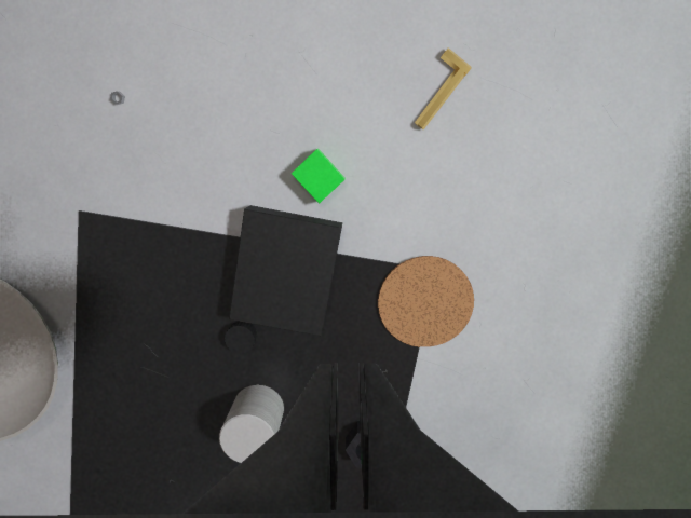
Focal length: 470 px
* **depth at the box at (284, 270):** 402 mm
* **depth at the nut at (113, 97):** 395 mm
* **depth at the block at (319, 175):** 389 mm
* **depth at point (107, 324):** 445 mm
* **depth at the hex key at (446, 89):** 383 mm
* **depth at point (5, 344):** 447 mm
